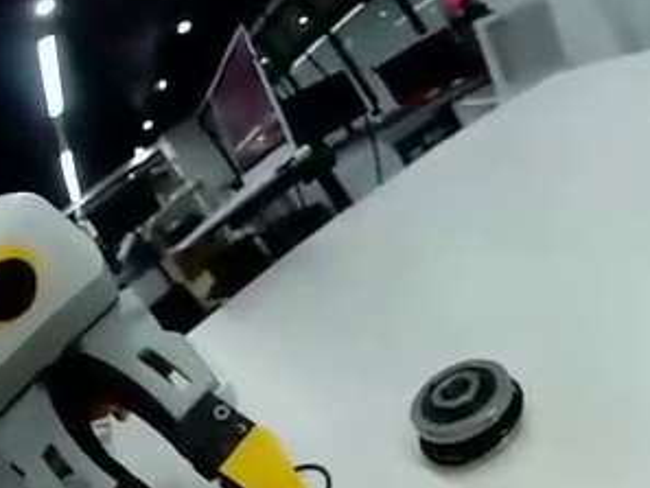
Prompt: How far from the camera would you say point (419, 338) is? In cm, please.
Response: Approx. 25.4 cm.

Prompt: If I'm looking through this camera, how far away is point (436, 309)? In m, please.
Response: Approx. 0.273 m.

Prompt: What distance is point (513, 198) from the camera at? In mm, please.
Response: Approx. 379 mm.

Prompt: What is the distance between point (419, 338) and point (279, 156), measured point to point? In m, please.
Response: Approx. 0.575 m.

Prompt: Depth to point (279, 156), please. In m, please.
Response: Approx. 0.777 m.

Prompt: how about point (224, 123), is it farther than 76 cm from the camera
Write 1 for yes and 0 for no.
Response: 1

